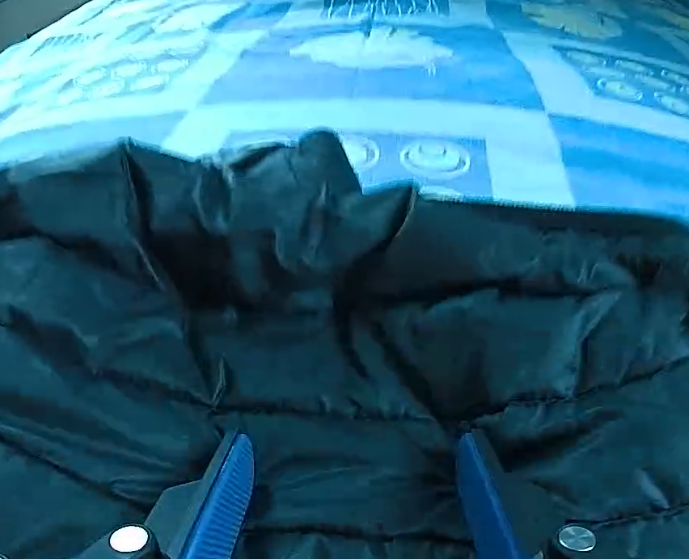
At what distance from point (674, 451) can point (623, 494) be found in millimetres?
18

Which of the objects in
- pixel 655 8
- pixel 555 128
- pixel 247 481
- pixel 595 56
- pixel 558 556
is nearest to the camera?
pixel 558 556

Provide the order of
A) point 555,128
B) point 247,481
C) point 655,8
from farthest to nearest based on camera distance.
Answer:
1. point 655,8
2. point 555,128
3. point 247,481

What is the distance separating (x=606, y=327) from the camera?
0.397 feet

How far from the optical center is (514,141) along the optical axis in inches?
10.82

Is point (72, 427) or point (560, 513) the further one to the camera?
point (72, 427)

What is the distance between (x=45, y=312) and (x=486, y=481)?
121 millimetres

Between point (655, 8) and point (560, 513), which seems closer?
point (560, 513)

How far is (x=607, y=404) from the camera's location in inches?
4.21

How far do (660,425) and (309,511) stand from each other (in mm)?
86

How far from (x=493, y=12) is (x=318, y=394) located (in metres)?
0.55

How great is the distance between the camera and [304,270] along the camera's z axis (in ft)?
0.45

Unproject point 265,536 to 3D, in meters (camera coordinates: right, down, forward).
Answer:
(-0.017, 0.055, 0.096)

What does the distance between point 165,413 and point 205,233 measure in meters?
0.05

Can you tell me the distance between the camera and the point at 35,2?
56.12 inches

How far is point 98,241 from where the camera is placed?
137 millimetres

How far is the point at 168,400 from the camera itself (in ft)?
0.38

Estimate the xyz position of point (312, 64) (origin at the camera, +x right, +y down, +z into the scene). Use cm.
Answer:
(-2.7, -17.8, 38.3)

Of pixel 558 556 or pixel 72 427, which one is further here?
pixel 72 427

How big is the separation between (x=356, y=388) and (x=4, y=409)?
0.09 meters

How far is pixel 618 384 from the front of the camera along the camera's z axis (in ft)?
0.36

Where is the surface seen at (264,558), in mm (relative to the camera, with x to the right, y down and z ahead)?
(-17, 58, 92)

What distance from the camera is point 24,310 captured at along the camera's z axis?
0.398ft
